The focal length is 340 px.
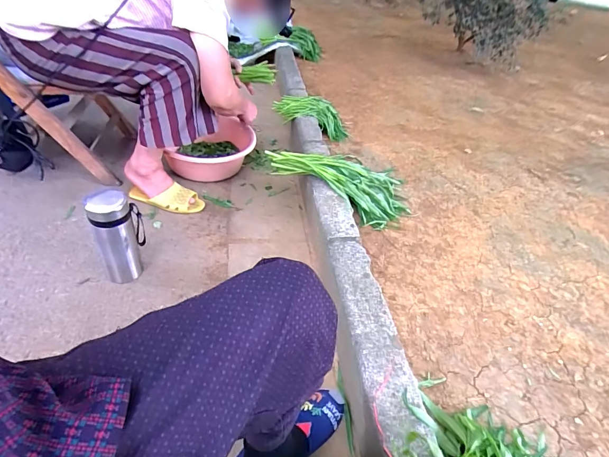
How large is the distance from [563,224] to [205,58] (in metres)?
1.201

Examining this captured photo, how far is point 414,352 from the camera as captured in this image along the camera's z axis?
72.8 centimetres

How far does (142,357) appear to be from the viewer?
0.275m

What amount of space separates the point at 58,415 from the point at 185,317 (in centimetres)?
10.3

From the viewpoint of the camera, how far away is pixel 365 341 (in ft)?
2.156

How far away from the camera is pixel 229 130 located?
1227 millimetres

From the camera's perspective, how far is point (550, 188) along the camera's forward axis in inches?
51.42

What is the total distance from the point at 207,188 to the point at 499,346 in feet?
3.059

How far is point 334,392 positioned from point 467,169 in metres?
1.042

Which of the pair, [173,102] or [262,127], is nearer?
[173,102]

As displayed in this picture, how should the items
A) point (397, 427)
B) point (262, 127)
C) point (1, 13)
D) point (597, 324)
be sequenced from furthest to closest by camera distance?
point (262, 127) → point (597, 324) → point (1, 13) → point (397, 427)

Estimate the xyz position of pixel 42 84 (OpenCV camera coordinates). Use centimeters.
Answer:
(-65.5, -36.0, 85.9)

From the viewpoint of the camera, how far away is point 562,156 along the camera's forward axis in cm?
153.7

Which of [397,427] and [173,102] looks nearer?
[397,427]

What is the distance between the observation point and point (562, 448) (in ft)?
2.040

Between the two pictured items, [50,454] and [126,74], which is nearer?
[50,454]

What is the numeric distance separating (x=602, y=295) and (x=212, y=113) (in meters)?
1.164

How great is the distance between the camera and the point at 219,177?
1.149 metres

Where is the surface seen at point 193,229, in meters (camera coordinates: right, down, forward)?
(-0.324, 0.002, 1.005)

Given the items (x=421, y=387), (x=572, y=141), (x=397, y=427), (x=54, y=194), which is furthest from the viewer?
(x=572, y=141)

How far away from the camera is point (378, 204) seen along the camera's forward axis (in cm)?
103.0

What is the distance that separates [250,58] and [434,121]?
1.229m

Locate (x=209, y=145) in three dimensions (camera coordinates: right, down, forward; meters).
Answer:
(-0.359, -0.313, 1.291)
